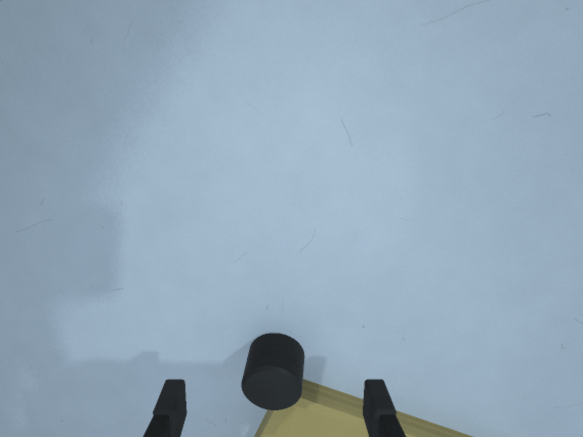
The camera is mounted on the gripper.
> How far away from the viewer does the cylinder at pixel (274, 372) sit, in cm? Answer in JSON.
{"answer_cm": 17.3}
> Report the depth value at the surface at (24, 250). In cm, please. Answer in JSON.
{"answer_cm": 18.5}
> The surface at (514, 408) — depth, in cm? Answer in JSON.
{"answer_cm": 20.0}
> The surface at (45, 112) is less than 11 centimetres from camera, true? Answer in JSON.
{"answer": false}
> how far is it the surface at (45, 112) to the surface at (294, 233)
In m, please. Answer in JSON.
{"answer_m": 0.101}
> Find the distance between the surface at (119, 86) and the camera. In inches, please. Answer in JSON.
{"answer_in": 5.9}
